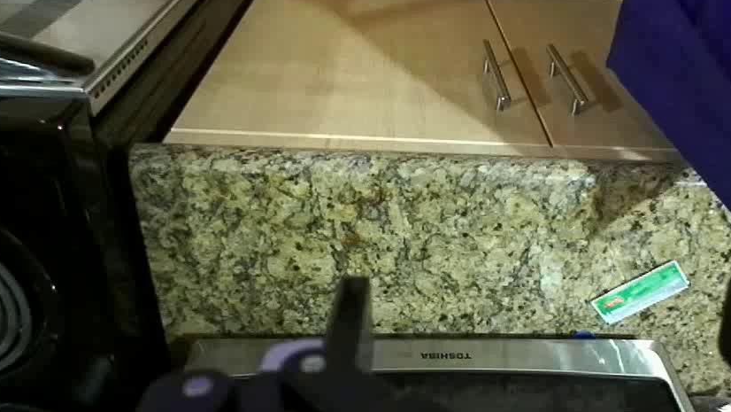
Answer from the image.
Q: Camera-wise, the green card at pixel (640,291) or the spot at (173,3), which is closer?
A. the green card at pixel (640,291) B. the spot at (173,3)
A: A
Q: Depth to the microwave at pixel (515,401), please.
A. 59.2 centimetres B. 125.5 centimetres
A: A
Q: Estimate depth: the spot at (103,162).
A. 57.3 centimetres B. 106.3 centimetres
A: A
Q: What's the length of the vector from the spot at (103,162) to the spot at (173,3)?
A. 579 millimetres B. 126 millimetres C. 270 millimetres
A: C
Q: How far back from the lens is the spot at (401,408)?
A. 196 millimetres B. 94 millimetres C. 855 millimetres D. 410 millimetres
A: B
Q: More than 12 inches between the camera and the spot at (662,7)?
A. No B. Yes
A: B
